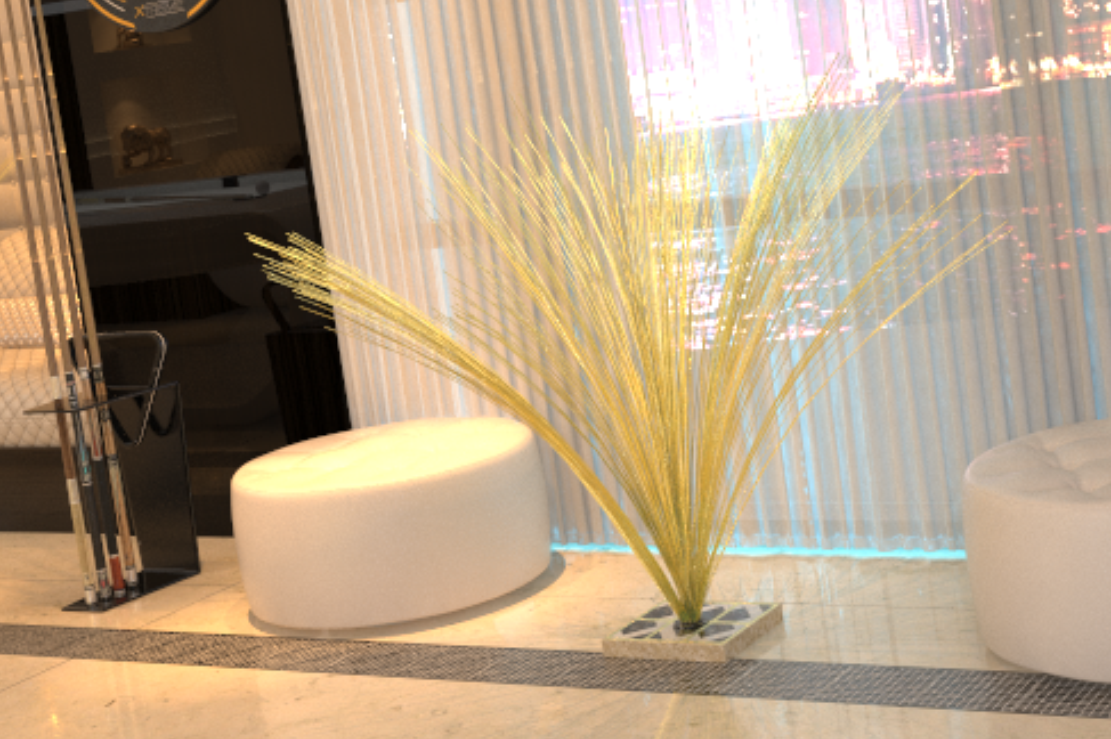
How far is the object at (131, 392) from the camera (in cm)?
516.3
